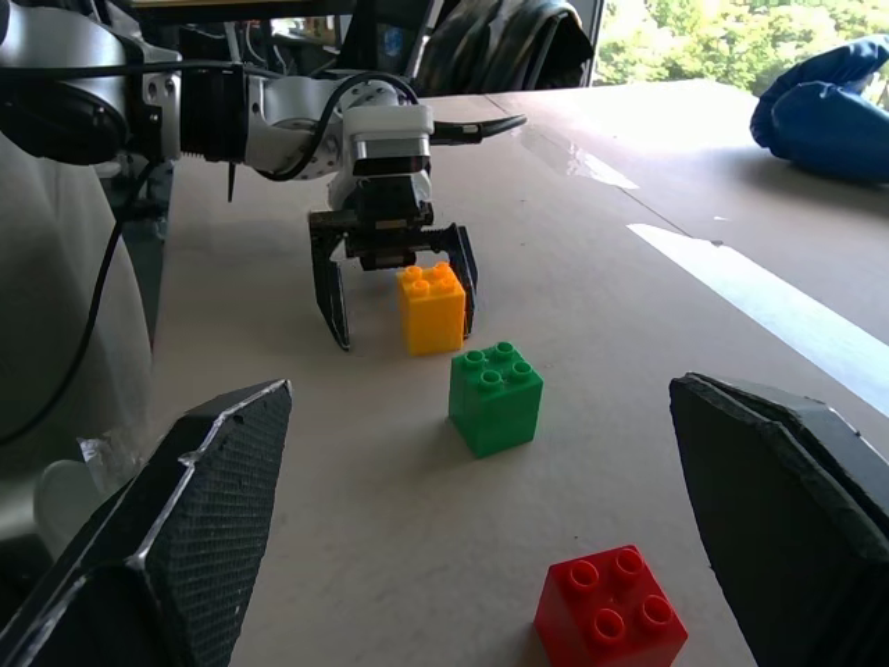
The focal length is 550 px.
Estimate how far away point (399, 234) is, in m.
0.332
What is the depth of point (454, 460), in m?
0.250
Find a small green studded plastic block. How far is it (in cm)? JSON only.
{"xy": [495, 385], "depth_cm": 23.1}
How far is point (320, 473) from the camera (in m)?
0.242
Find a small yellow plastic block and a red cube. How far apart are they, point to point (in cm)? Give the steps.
Small yellow plastic block: at (431, 292), depth ~ 29.0 cm
Red cube: at (606, 612), depth ~ 15.7 cm
Gap across the image ~ 11.4 cm
Depth gap = 29.0 - 15.7 = 13.3 cm
Distance = sqrt(gap across the image**2 + depth gap**2) = sqrt(11.4**2 + 13.3**2) = 17.5 cm
